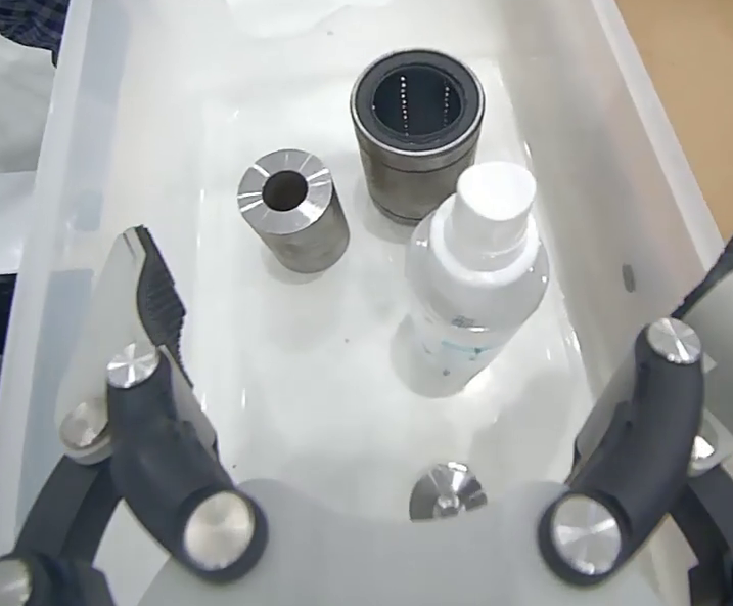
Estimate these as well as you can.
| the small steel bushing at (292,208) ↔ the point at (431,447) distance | 11.4 cm |
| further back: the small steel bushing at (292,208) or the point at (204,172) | The point at (204,172) |
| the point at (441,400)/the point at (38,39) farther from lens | The point at (38,39) |
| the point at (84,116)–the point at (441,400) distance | 17.3 cm |
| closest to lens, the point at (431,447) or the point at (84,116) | The point at (84,116) |
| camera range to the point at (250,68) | 23.9 cm |
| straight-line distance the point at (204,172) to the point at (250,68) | 5.9 cm |
